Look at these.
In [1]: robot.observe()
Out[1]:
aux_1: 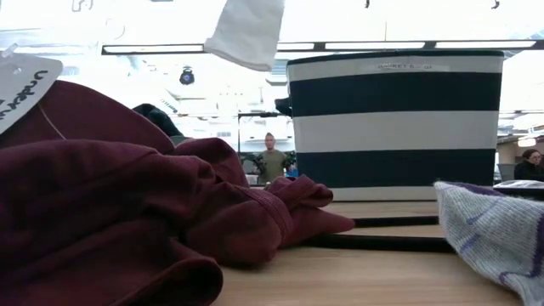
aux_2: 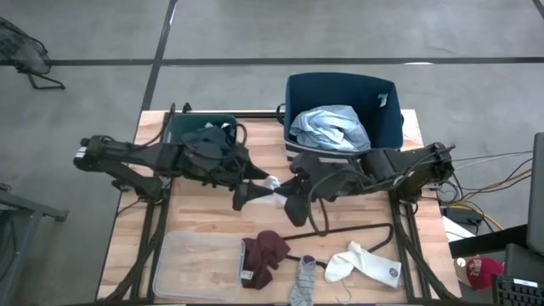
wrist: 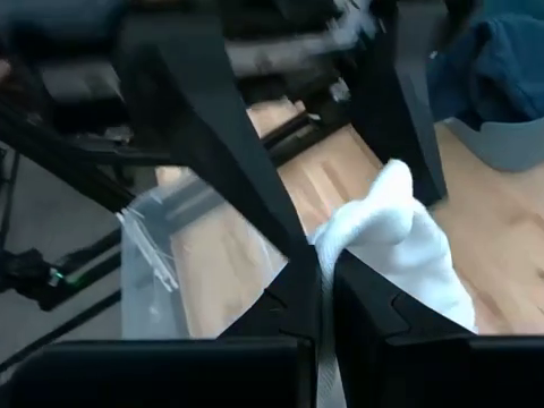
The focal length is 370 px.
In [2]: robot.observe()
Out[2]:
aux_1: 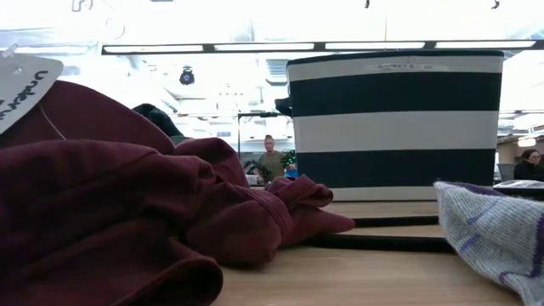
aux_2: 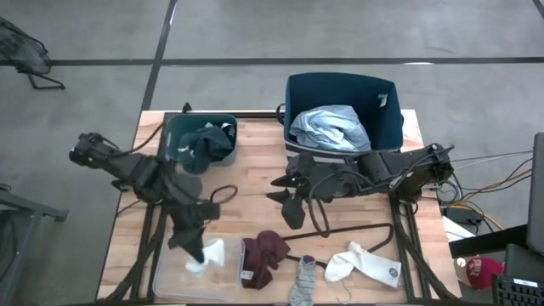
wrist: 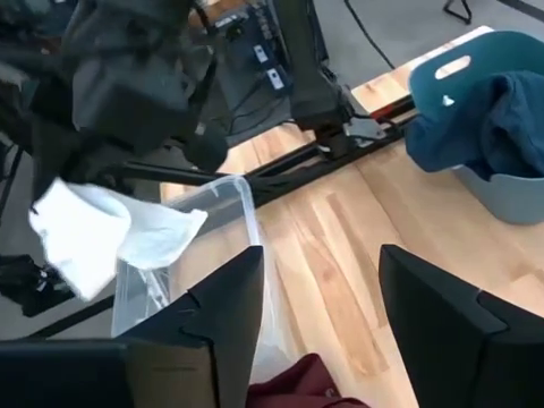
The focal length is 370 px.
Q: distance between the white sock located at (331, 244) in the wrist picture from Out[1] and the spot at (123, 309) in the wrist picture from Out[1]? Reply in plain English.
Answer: Straight-line distance, the white sock located at (331, 244) in the wrist picture from Out[1] to the spot at (123, 309) in the wrist picture from Out[1]: 41.0 centimetres.
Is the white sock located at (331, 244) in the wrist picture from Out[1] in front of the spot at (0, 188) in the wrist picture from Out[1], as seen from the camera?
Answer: Yep.
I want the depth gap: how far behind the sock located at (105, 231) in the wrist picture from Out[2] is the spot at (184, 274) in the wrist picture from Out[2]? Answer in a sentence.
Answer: Relative to the sock located at (105, 231) in the wrist picture from Out[2], the spot at (184, 274) in the wrist picture from Out[2] is further back by 36.1 centimetres.
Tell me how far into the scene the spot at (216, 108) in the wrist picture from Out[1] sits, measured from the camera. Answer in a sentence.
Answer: Measured from the camera, the spot at (216, 108) in the wrist picture from Out[1] is 11.2 centimetres away.
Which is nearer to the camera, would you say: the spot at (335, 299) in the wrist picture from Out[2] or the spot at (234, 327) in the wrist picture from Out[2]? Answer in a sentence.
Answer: Looking at the spot at (335, 299) in the wrist picture from Out[2] and the spot at (234, 327) in the wrist picture from Out[2], the camera sits closer to the spot at (234, 327) in the wrist picture from Out[2].
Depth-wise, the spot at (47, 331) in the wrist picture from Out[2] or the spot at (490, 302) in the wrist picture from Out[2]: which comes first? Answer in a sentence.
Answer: Depth-wise, of the spot at (47, 331) in the wrist picture from Out[2] and the spot at (490, 302) in the wrist picture from Out[2], the nearer is the spot at (490, 302) in the wrist picture from Out[2].
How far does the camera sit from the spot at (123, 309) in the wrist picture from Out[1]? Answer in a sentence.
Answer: The camera sees the spot at (123, 309) in the wrist picture from Out[1] at a depth of 44.4 centimetres.
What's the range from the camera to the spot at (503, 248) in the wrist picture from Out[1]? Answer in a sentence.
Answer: Looking through the camera, the spot at (503, 248) in the wrist picture from Out[1] is about 43.0 centimetres away.
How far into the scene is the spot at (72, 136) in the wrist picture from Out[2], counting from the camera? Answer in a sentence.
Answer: The estimated depth of the spot at (72, 136) in the wrist picture from Out[2] from the camera is 23.3 centimetres.
